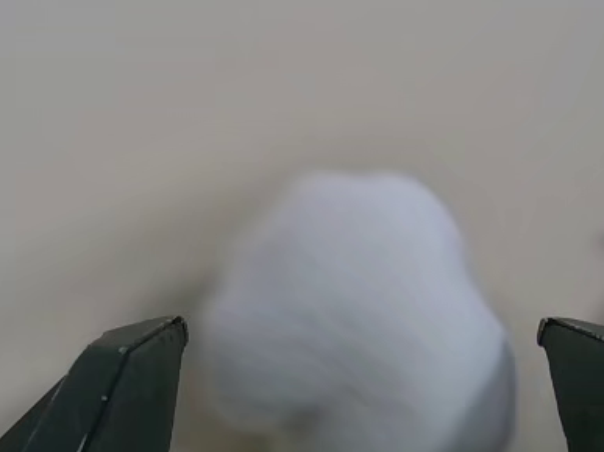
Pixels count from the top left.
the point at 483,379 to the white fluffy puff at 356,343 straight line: 2 cm
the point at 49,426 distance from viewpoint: 6 cm
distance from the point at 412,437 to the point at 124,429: 4 cm
